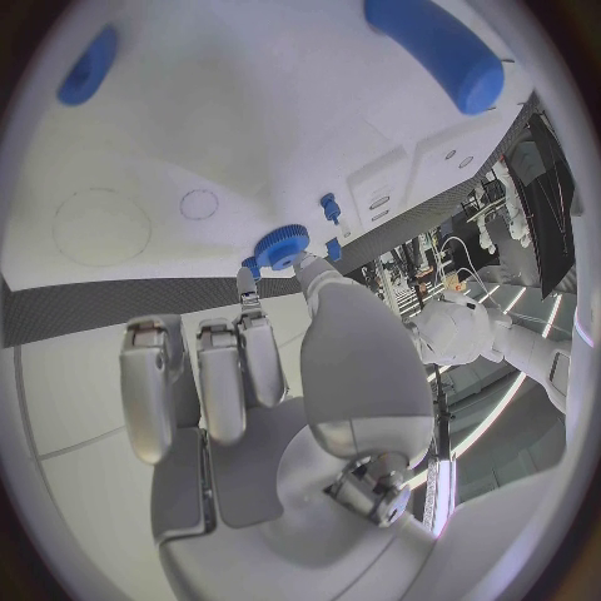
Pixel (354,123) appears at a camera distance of 71 millimeters.
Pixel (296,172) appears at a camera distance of 96 millimeters.
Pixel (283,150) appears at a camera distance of 77 millimeters.
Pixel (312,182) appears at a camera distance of 111 millimeters.
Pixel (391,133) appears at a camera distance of 81 millimeters.
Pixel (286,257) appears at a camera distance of 170 millimeters.
